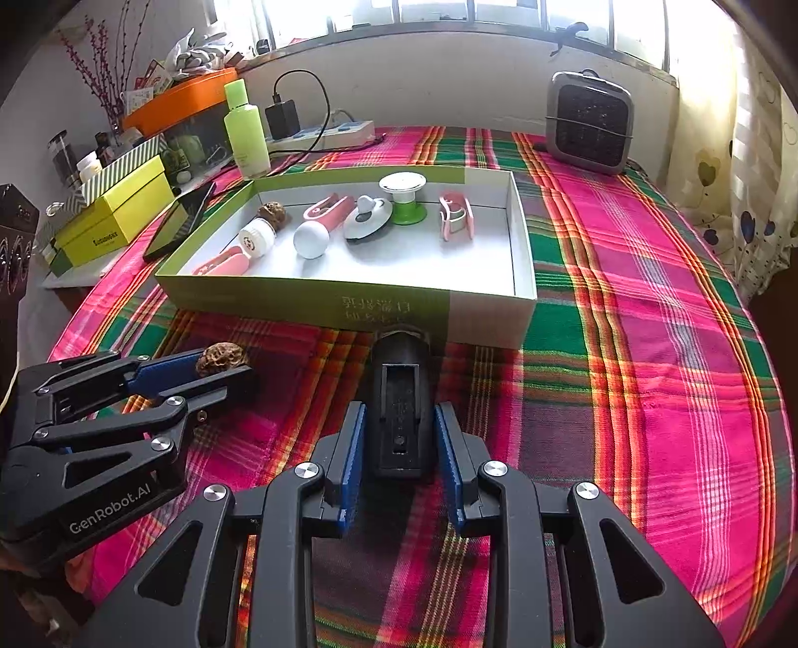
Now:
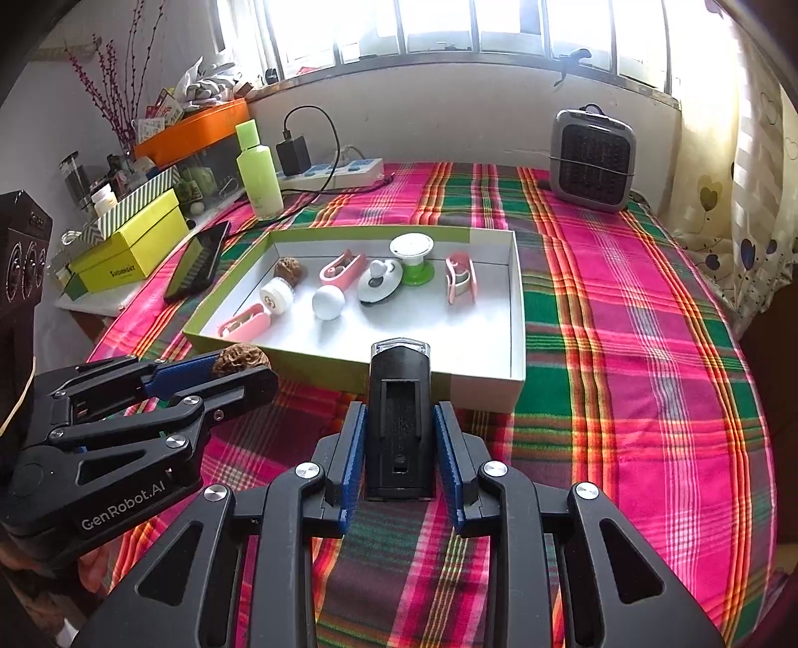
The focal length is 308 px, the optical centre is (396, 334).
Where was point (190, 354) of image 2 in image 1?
[165, 310]
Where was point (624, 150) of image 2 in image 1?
[622, 112]
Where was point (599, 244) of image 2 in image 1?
[599, 200]
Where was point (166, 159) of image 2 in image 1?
[153, 128]
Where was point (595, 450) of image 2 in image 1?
[616, 394]
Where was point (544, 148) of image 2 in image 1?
[539, 116]
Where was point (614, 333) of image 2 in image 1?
[623, 277]
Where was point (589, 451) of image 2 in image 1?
[610, 395]
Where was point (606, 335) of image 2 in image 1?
[615, 278]
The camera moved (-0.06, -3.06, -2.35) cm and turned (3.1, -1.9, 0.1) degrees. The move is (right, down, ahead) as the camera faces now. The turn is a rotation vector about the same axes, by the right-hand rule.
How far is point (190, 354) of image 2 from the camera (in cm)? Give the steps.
Same point in image 1: (165, 310)
Lens distortion: too large to triangulate
Depth by eye ≈ 23.3 cm
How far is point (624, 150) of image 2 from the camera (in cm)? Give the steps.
Same point in image 1: (622, 112)
Lens distortion: too large to triangulate
Depth by eye ≈ 24.7 cm
